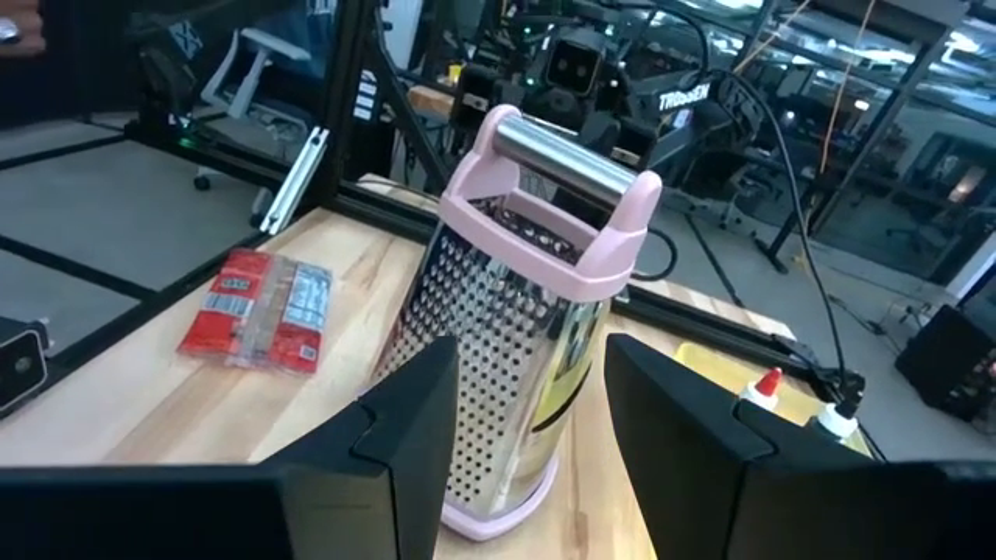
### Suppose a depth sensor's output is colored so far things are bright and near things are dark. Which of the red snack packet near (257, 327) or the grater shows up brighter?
the red snack packet

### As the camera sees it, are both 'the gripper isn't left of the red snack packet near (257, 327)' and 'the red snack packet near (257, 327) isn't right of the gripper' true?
yes

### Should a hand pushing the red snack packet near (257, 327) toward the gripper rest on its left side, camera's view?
yes

